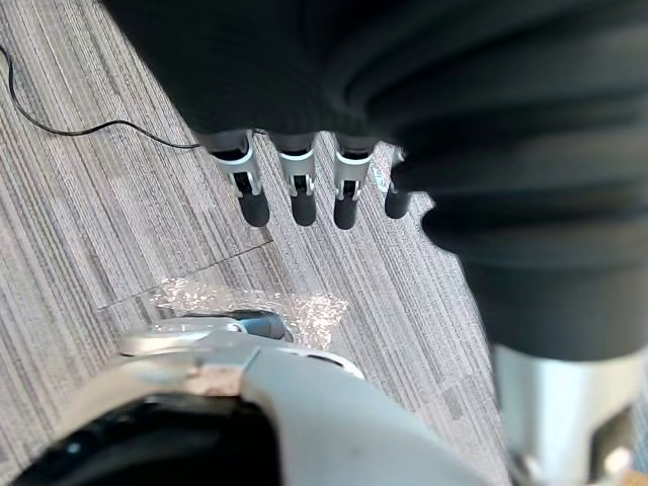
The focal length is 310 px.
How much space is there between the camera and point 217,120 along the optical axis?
0.088m

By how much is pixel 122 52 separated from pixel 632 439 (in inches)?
30.32

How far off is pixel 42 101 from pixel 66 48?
0.107m

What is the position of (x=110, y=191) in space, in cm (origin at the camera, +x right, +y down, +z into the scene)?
(-37.9, -10.4, 52.6)

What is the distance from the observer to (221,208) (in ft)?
1.851

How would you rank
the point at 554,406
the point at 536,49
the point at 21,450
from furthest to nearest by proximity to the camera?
the point at 21,450
the point at 554,406
the point at 536,49

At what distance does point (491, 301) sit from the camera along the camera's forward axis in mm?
67

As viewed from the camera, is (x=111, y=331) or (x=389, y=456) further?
(x=111, y=331)

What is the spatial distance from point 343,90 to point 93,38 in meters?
0.729

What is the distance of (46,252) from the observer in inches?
19.36

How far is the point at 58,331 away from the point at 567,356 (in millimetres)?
641

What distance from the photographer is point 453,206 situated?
0.065m

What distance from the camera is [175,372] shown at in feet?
0.441

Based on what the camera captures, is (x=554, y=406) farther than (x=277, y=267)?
No

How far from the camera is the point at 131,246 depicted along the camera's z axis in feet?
1.720

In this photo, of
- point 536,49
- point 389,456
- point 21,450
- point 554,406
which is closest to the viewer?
point 536,49

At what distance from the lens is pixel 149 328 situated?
0.517 m

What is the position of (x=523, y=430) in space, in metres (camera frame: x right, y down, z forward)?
(0.044, 0.041, 0.071)

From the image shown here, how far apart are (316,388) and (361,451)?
1.15 inches

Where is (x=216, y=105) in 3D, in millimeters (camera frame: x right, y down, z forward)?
(-31, -39, 82)

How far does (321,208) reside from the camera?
597mm

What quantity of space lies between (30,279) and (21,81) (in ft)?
1.125

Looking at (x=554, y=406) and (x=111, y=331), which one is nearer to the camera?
(x=554, y=406)
